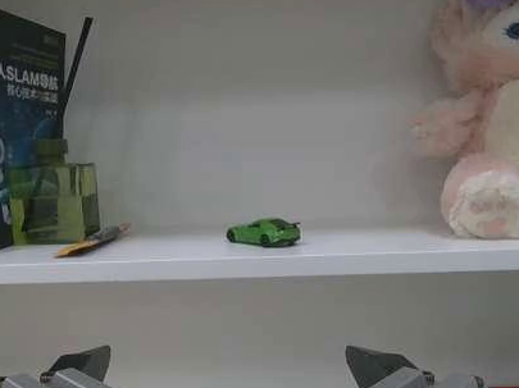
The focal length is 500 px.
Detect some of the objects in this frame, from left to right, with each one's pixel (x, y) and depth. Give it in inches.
green glass bottle: [53, 200], 21.9 in
green toy car: [267, 232], 18.4 in

